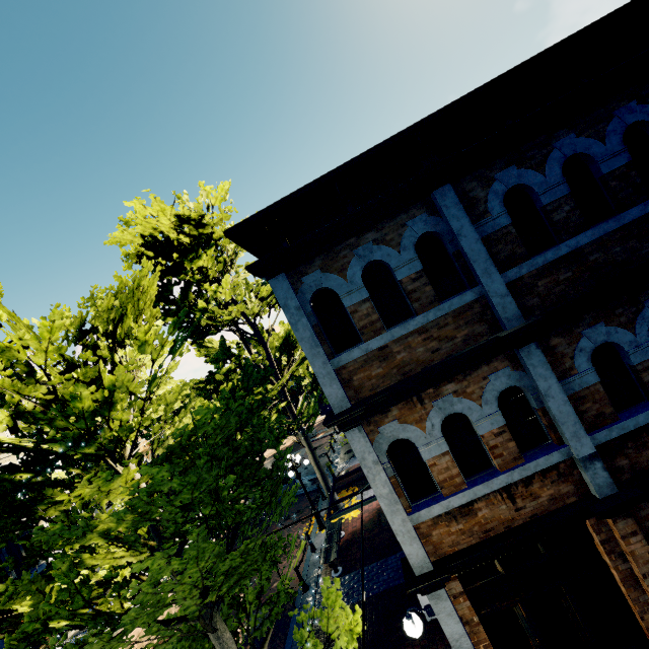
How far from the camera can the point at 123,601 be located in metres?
4.48

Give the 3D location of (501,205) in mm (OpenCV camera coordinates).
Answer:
(2820, -1899, 5172)

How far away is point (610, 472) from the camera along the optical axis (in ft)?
16.4

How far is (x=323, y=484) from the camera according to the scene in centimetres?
1520

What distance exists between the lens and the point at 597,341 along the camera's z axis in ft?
16.4

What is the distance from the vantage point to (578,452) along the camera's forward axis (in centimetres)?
489

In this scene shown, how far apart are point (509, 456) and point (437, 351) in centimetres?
200

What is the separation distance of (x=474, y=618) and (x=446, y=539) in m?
1.28

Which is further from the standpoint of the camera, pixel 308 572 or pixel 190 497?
pixel 308 572

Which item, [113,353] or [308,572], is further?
[308,572]

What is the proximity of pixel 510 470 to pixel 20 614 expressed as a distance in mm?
7112

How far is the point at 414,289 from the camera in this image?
5328 millimetres

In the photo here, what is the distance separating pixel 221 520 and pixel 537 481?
487cm

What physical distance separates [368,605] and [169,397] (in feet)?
27.8

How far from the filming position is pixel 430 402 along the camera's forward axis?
529 cm

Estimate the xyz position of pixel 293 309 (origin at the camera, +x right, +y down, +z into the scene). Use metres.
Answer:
(-0.51, -0.24, 5.39)

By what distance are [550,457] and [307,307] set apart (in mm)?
4462

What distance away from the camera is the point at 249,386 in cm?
666

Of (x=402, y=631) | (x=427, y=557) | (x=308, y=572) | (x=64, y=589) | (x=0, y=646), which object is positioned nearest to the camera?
(x=64, y=589)

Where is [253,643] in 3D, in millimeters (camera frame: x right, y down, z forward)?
(-1238, 5521, 5617)

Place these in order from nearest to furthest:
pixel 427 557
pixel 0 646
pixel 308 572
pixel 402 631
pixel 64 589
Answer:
pixel 64 589
pixel 427 557
pixel 402 631
pixel 308 572
pixel 0 646

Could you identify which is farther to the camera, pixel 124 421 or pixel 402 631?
pixel 402 631

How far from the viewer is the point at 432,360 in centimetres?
529
